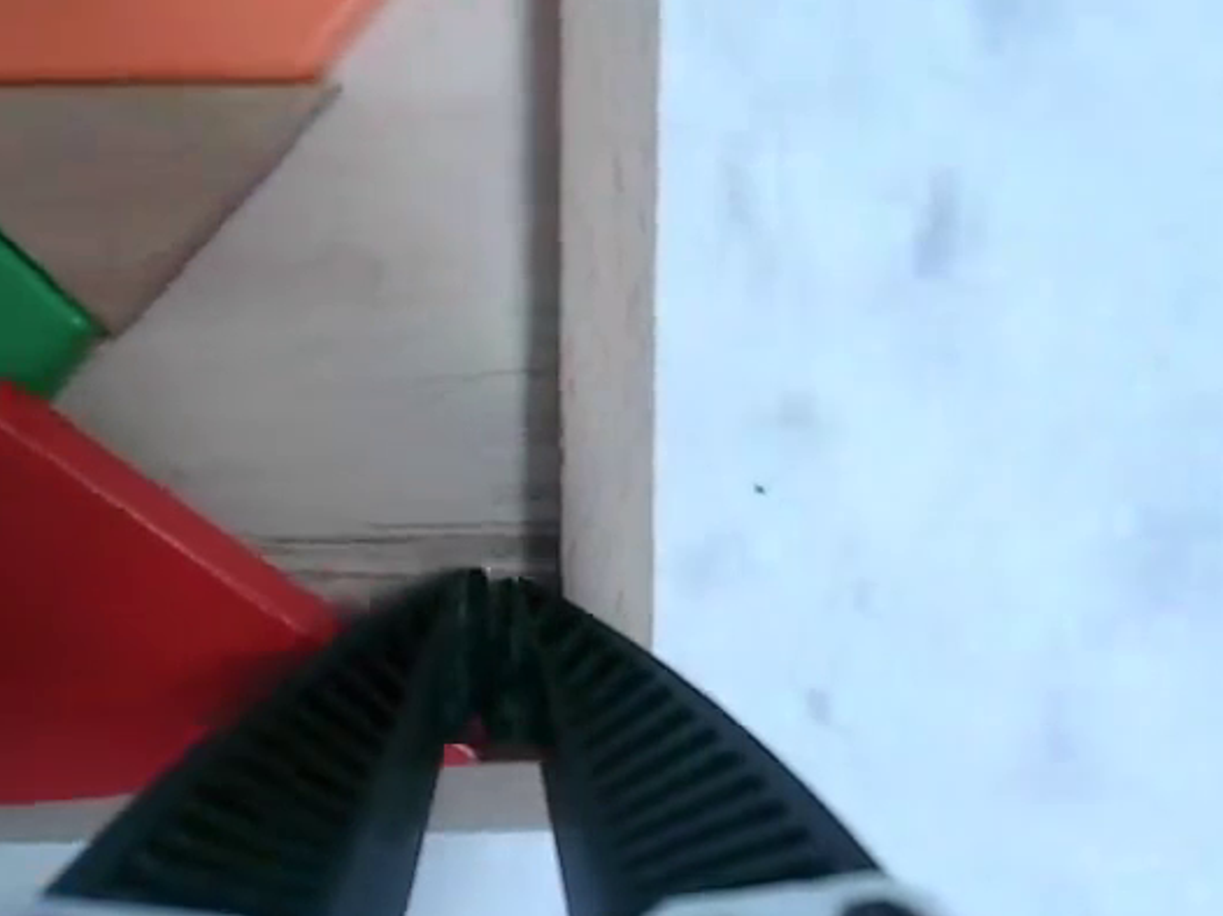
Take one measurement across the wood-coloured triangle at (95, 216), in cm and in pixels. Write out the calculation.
True size ≈ 2.5 cm
Endpoints: (94, 84), (96, 321)
Apparent size = √((96 - 94)² + (321 - 84)²) = 237 px
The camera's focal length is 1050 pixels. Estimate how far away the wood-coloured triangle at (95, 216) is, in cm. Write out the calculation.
Depth = focal length × true size / apparent size = 1050 × 2.5 / 237 = 11.1 cm
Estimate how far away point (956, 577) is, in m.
0.126
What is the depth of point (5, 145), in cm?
11.0
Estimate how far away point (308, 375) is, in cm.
12.9
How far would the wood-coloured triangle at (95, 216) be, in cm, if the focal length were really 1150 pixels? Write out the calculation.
Depth = focal length × true size / apparent size = 1150 × 2.5 / 237 = 12.1 cm
